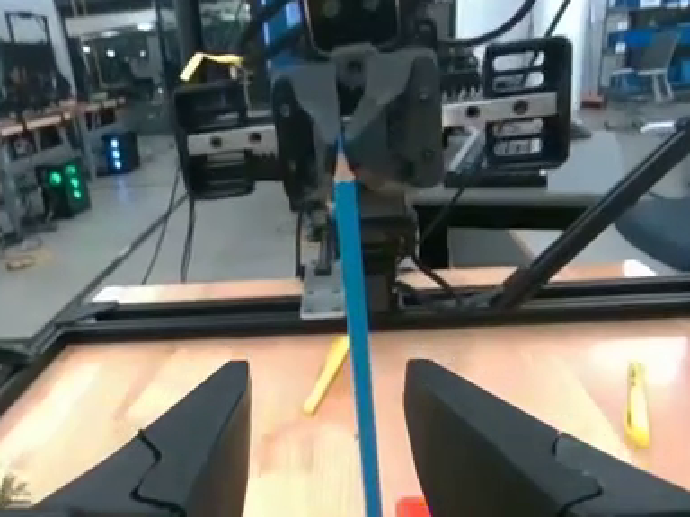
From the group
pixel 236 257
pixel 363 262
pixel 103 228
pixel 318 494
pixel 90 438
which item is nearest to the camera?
pixel 318 494

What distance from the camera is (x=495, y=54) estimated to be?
0.946ft

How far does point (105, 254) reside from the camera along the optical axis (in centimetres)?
363.0

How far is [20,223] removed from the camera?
4315mm

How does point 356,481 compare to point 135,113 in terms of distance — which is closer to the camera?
point 356,481

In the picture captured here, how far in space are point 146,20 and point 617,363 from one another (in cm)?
537.7

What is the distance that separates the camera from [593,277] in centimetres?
74.9

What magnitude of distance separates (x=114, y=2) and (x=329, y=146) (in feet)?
18.29

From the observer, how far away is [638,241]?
1888 mm

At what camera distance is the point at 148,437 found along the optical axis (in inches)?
2.76

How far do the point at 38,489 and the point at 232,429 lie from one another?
43.4 cm

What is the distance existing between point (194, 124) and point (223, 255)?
289.7 cm

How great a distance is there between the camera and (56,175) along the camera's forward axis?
457.0 centimetres

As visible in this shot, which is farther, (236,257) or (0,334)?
(236,257)

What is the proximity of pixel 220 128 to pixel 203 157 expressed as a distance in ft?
0.05

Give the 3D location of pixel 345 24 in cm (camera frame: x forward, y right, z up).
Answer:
(28.5, -0.1, 11.2)

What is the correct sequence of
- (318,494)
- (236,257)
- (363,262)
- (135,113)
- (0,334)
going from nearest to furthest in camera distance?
(318,494), (363,262), (0,334), (236,257), (135,113)

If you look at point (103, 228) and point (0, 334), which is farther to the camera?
point (103, 228)

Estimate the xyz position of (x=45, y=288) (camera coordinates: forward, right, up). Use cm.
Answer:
(312.7, -170.4, -16.6)

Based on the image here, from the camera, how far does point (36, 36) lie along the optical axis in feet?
15.96

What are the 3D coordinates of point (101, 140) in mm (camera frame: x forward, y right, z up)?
(5128, -2223, 1074)

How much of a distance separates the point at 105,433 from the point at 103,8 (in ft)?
17.68

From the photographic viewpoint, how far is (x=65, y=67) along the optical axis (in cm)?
492.3
